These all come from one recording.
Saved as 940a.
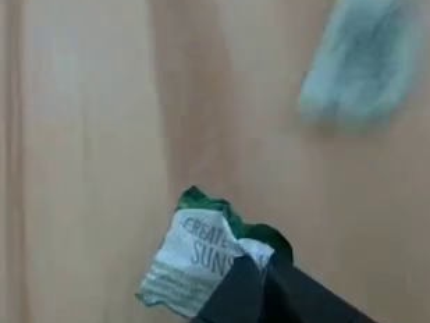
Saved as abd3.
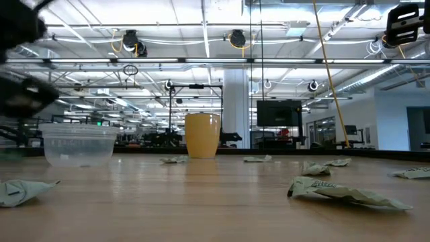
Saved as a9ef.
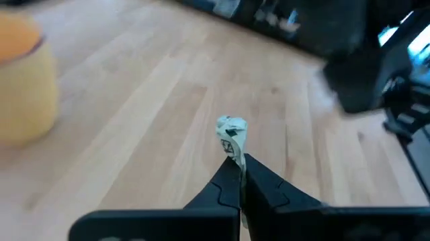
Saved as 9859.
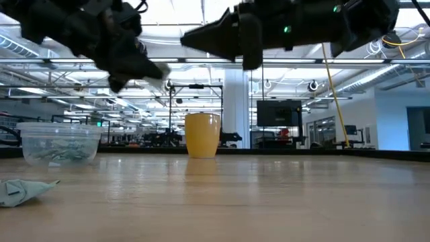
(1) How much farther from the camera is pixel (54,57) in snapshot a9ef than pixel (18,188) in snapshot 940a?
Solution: 17.8 cm
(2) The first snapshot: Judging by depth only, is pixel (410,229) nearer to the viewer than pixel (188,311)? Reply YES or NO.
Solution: NO
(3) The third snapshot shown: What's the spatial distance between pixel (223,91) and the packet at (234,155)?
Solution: 27.5 cm
